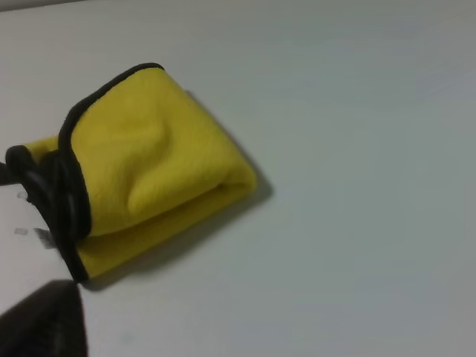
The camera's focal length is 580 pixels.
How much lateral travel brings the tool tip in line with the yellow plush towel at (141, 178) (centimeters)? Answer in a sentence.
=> The lateral move that lines the hand up with the yellow plush towel at (141, 178) is 10.6 cm to the left.
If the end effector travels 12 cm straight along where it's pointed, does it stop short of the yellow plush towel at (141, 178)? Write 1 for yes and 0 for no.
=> 1
